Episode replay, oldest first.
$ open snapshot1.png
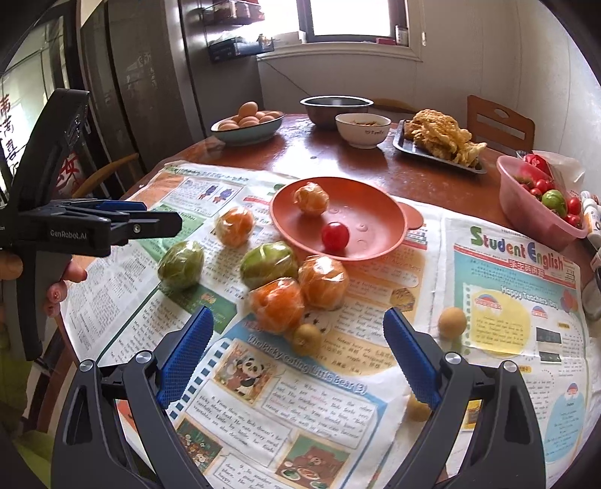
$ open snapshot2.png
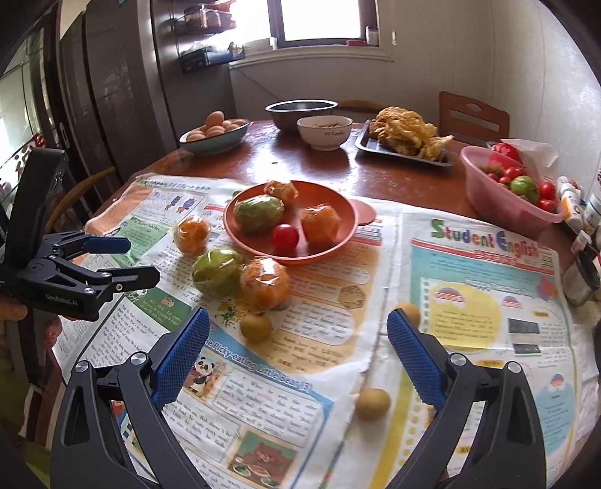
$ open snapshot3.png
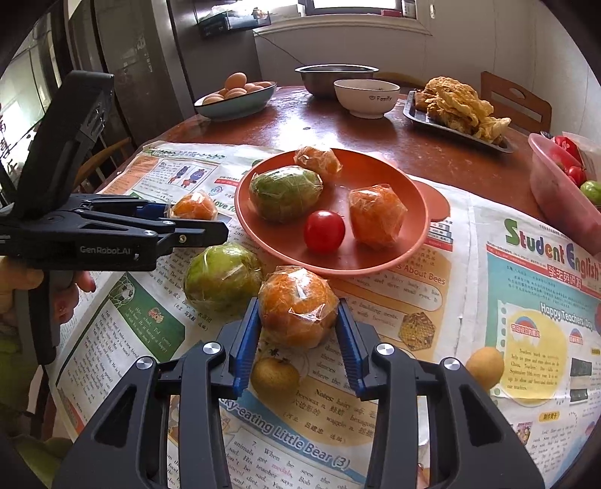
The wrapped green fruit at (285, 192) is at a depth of 160 mm.
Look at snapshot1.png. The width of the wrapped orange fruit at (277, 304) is 38 mm.
